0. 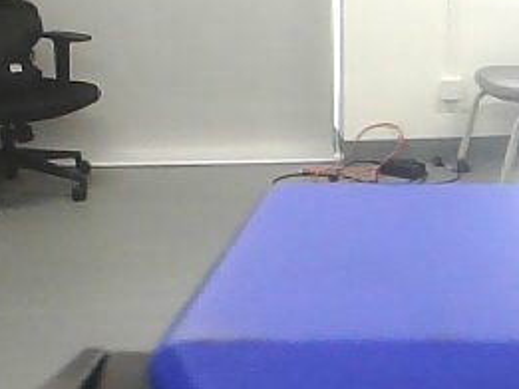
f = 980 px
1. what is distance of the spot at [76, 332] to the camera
252 centimetres.
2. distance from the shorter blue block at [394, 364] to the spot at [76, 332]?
251 centimetres.
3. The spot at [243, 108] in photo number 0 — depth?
374 centimetres.
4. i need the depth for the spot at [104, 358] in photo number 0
11 centimetres.
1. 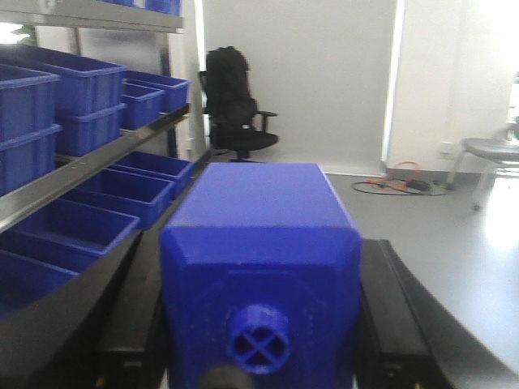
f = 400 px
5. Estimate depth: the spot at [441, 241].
288 centimetres.
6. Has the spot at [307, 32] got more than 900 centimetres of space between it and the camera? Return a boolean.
False
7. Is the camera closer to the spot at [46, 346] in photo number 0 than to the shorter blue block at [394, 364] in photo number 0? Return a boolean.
False
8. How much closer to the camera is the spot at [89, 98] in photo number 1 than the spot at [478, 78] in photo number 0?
224 centimetres.
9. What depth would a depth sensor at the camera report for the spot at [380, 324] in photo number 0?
8 centimetres.
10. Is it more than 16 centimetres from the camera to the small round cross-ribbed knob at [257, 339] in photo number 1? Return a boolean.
False
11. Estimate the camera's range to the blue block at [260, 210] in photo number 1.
9 centimetres.
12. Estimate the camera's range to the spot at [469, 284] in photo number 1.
238 centimetres.
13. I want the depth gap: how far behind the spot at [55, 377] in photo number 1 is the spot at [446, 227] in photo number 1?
303 centimetres.
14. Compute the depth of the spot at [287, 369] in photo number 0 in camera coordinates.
8 centimetres.
